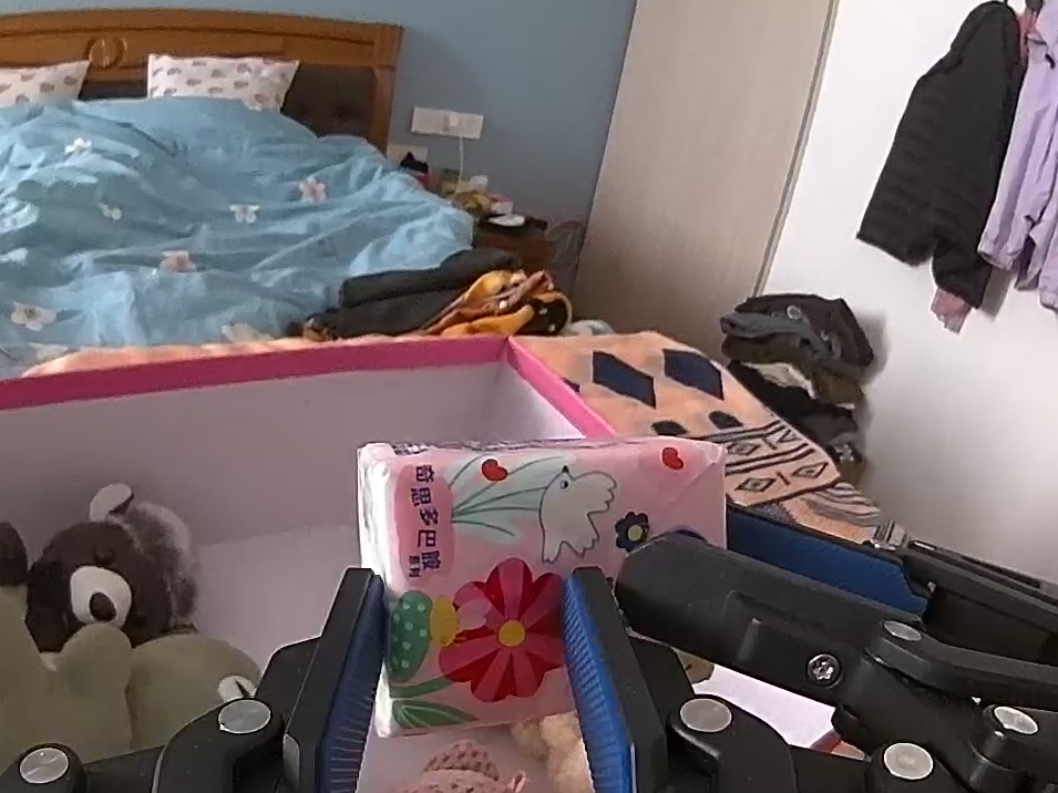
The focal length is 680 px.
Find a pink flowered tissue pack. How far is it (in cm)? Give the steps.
Position in the image: (541, 510)
Edge pixels: (539, 441), (546, 716)
Size in pixels = √((546 - 539)² + (716 - 441)²) = 275 px
Physical size ≈ 5.2 cm
Distance from the camera = focal length · physical size / size in pixels = 680 · 5.2 / 275 = 12.9 cm
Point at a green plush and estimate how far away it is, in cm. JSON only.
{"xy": [31, 698], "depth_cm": 15.2}
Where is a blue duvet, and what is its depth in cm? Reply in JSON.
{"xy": [86, 233], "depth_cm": 94.5}
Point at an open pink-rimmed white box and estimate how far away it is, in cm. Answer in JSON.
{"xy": [208, 377], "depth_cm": 26.9}
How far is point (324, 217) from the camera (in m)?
1.307
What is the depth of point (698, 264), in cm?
198.0
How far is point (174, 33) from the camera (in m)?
1.584
